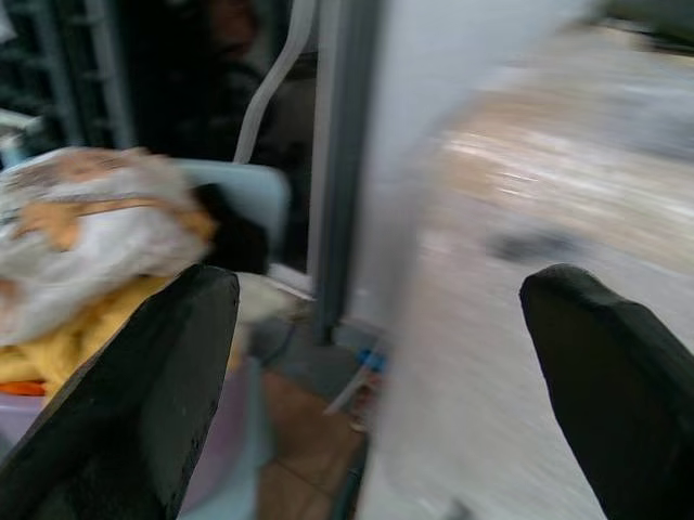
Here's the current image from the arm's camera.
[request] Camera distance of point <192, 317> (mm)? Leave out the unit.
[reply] 73
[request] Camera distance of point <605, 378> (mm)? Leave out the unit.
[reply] 73
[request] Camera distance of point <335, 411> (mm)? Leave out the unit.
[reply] 1034
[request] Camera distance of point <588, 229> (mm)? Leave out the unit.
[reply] 233
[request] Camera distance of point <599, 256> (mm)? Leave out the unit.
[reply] 235
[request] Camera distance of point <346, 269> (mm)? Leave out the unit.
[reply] 1061
